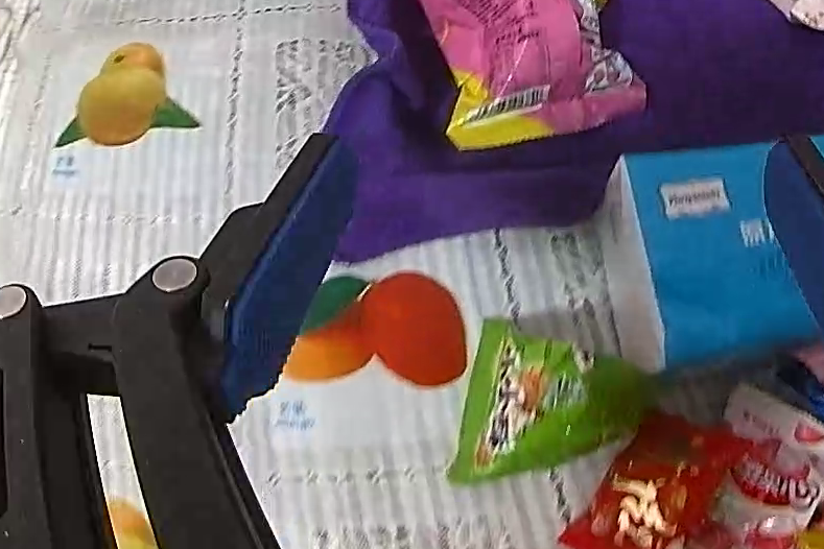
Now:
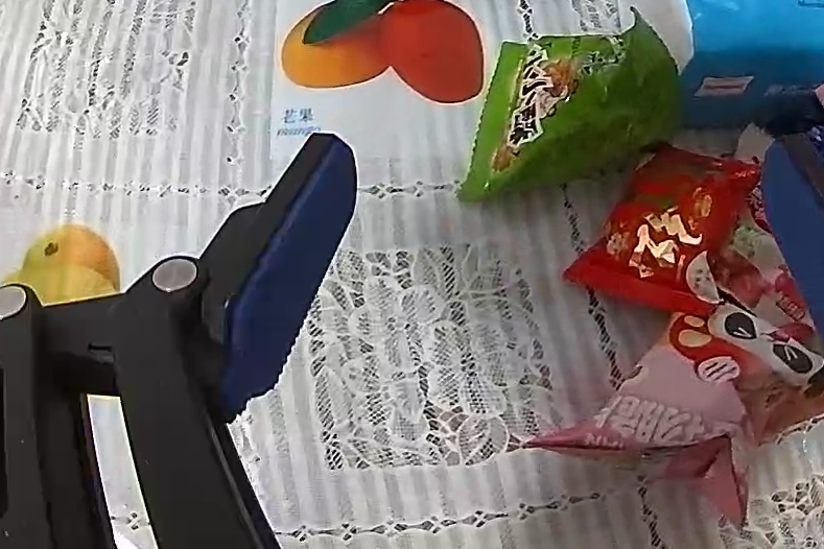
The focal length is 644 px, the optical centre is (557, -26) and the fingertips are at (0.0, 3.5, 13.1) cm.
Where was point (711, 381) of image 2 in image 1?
out of view
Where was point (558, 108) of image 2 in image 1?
[527, 427]
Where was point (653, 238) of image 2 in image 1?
[632, 523]
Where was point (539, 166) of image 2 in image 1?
[518, 465]
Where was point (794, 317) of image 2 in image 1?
out of view
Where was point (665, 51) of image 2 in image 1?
[634, 374]
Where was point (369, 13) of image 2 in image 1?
[349, 298]
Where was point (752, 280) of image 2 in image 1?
[724, 535]
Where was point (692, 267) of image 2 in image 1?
out of view
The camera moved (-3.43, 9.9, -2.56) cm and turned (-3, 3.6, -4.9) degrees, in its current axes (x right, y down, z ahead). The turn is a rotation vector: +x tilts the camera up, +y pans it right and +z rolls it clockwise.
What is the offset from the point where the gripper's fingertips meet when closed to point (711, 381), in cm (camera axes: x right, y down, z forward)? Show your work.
Same point in image 1: out of view, so can't triangulate
Estimated depth ≈ 14.4 cm
Right of the camera ≈ 4.1 cm
Down from the camera ≈ 10.9 cm
From the fingertips = (right, down, depth) − fingertips = (4.1, 10.9, 14.4) − (0.0, 3.5, 13.1) = (4.1, 7.4, 1.3) cm
Is that point where the fingertips would close? no
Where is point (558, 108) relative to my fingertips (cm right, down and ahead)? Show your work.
Same point in image 1: (527, 427)
Lens distortion: too large to triangulate
Estimated depth ≈ 21.0 cm
Right of the camera = (x − centre x) × depth ÷ focal length = (558 − 557) × 21.0 ÷ 644 = 0.0 cm
Down from the camera = (y − centre y) × depth ÷ focal length = (108 − (-26)) × 21.0 ÷ 644 = 4.4 cm
From the fingertips = (right, down, depth) − fingertips = (0.0, 4.4, 21.0) − (0.0, 3.5, 13.1) = (0.0, 0.9, 7.9) cm
Is that point where the fingertips would close? no
